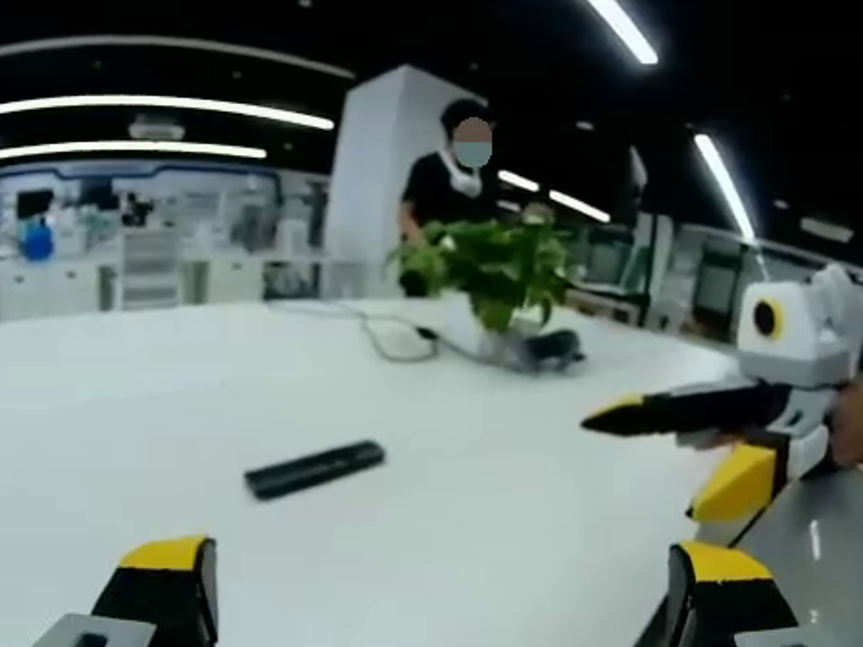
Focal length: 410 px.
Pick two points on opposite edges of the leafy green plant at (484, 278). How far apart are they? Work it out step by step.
Physical span ≈ 29.1 cm
Endpoints: (421, 278), (564, 278)
Span in the image = 564 - 421 = 143 px
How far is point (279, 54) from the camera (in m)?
2.892
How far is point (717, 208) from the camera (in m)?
3.384
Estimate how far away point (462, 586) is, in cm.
26.4
